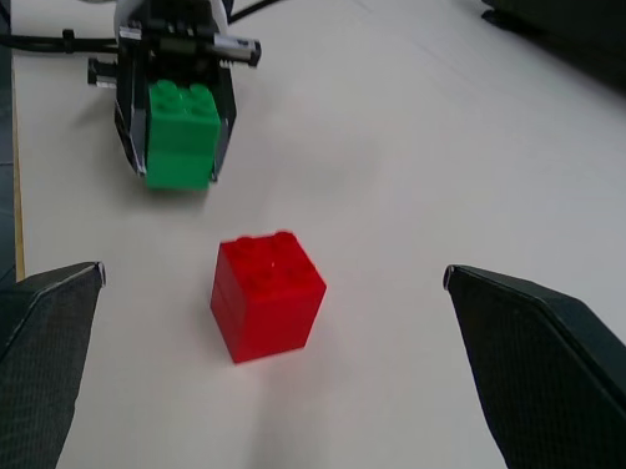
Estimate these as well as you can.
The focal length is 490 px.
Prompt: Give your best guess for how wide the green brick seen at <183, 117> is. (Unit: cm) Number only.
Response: 3.0

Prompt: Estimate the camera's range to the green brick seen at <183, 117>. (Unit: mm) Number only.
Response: 214

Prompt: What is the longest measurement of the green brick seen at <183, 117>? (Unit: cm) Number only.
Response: 4.6

